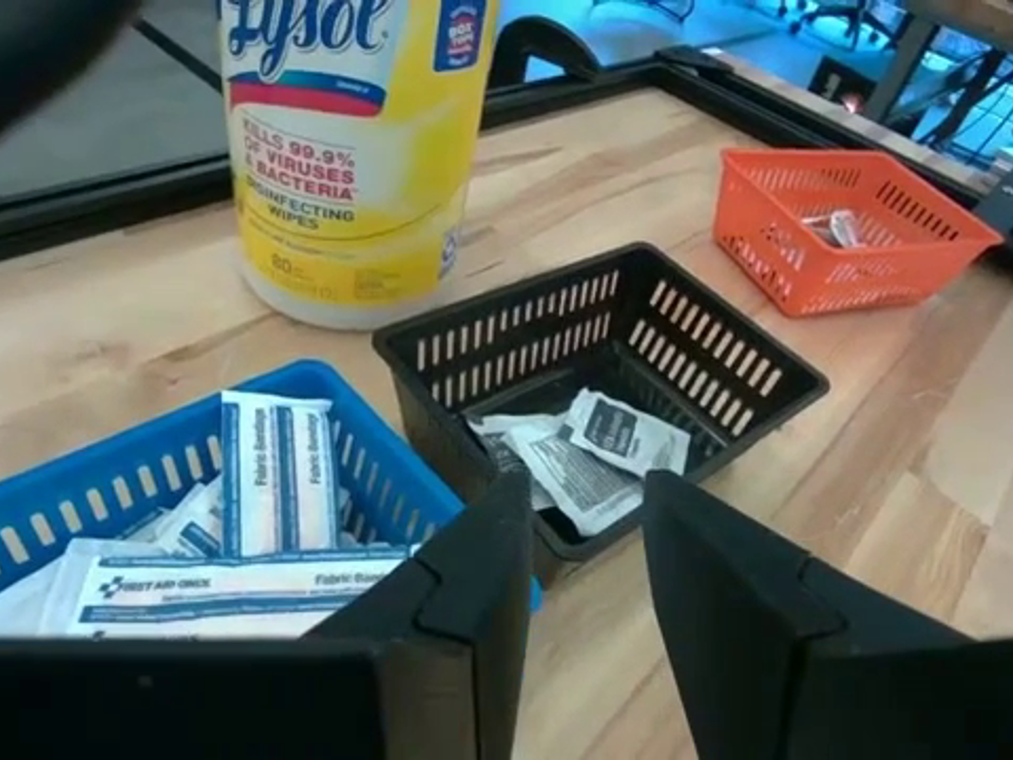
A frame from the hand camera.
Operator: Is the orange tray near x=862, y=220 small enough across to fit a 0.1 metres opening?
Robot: No
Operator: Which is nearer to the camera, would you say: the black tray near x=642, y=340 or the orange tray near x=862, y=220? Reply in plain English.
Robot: Going with the black tray.
